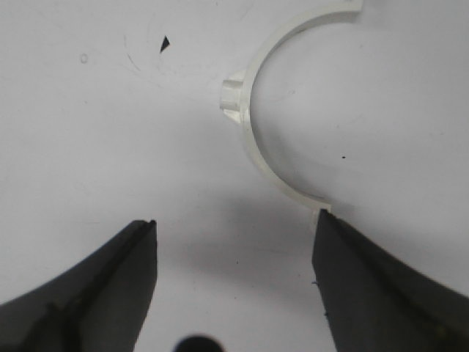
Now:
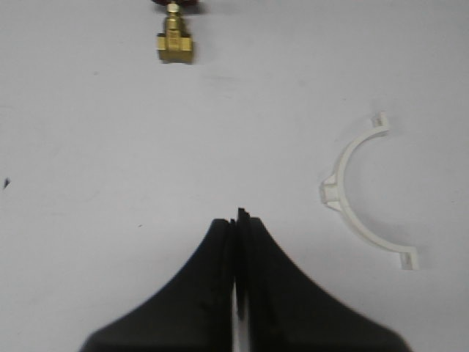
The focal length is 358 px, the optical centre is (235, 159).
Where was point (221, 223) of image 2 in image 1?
on the gripper
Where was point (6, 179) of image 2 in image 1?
[166, 35]
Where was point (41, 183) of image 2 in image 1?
[215, 54]
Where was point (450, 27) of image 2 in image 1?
out of view
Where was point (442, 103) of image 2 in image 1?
out of view
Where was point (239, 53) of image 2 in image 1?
out of view
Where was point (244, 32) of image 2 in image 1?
out of view
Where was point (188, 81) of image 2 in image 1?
out of view
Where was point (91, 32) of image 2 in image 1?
out of view
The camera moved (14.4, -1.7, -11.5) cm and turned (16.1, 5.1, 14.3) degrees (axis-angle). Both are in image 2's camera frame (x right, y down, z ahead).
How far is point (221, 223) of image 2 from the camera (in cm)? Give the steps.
Same point in image 1: it moves with the camera, so can't triangulate
Depth by eye: about 11.9 cm
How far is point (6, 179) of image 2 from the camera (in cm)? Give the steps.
Same point in image 1: (166, 35)
Lens distortion: small
Corrected for the turn = (166, 35) rotated by (-16.1, -5.1, -14.3) degrees = (121, 162)
Parallax in x = 121 - 6 = 115 px
Pixels from centre = 121 - 235 = -114 px
Depth = (focal length * move right - pixels from centre * move ahead) / parallax = (358 * 14.4 - (-114) * (-11.5)) / 115 = (5155.2 - 1311) / 115 = 3844.2 / 115 = 33.4 cm
